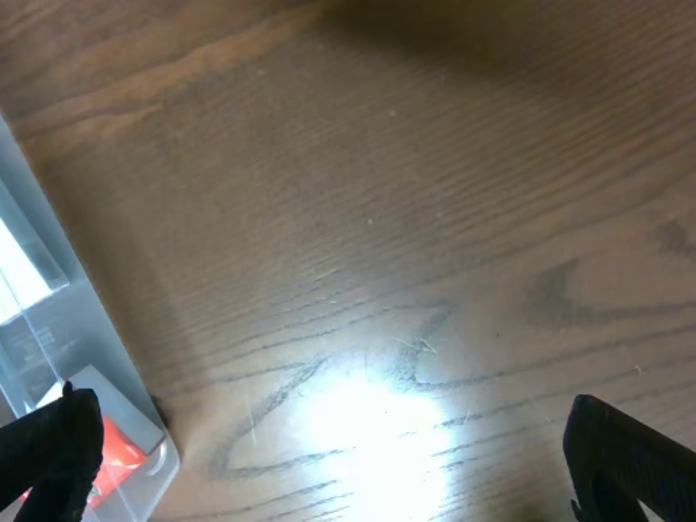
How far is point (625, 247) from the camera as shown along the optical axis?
0.271m

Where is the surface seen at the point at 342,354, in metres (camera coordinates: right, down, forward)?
(-0.003, 0.058, 0.293)

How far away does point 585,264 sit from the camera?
0.274m

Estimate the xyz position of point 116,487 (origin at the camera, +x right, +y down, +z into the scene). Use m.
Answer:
(-0.143, 0.140, 0.284)

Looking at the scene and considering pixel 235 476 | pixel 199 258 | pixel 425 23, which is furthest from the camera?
pixel 235 476

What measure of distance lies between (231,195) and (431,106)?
0.419 feet

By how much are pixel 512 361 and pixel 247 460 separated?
0.182 m

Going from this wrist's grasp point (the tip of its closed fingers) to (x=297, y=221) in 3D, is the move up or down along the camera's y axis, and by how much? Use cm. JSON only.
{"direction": "up", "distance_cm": 5.8}

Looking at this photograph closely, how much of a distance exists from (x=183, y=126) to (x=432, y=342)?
0.652 feet

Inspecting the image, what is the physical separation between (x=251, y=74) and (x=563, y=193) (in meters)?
0.191

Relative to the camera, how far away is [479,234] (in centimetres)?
27.6

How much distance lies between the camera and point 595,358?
11.09 inches

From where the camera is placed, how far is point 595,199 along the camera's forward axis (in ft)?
0.879

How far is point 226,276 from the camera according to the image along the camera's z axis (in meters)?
0.290

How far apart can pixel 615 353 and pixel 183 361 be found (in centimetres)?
26.5

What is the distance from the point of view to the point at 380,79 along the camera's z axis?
0.873 feet

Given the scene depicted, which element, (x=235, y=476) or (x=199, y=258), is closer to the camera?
(x=199, y=258)

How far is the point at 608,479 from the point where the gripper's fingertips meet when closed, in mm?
51

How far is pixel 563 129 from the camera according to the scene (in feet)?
0.864

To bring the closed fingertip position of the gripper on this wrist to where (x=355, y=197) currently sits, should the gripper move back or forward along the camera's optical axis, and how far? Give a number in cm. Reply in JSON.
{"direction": "forward", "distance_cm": 18.3}

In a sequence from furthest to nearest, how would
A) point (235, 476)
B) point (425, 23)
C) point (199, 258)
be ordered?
point (235, 476) > point (199, 258) > point (425, 23)

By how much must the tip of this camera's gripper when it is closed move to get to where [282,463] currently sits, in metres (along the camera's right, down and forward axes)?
(-0.040, 0.098, 0.212)

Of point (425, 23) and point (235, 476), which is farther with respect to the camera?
point (235, 476)

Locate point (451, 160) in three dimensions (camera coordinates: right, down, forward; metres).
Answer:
(0.059, -0.058, 0.270)

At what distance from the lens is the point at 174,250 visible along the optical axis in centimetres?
29.0

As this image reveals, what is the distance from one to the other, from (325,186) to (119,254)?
5.45 inches
